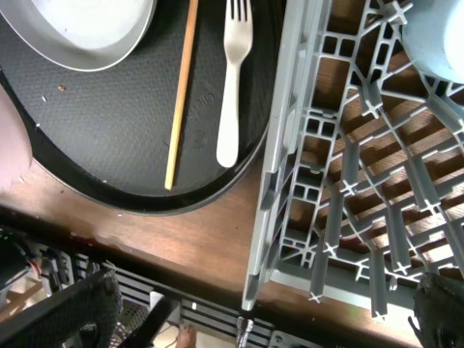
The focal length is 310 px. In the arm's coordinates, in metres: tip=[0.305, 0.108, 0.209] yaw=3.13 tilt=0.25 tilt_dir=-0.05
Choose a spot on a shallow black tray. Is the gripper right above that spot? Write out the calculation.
Shallow black tray: at (99, 126)
Where the gripper would land: (324, 122)
Offset right in the image ≈ -0.254 m
Offset up in the image ≈ -0.027 m
Image right, in the arm's axes = (cos(yaw), sin(yaw)) = (cos(3.13), sin(3.13)) = (-1.000, 0.012)
Image up, in the arm's axes = (-sin(yaw), cos(yaw)) = (-0.012, -1.000)
Move = offset right × image right + offset up × image up = -0.254 × (-1.000, 0.012) + (-0.027) × (-0.012, -1.000) = (0.254, 0.024) m
Target = tip + move = (0.305, 0.108) + (0.254, 0.024) = (0.559, 0.132) m
Distance to move = √(0.254² + 0.024²) = 0.255 m
Lined up (within 0.02 m)? 0.255 ≥ 0.02, so no
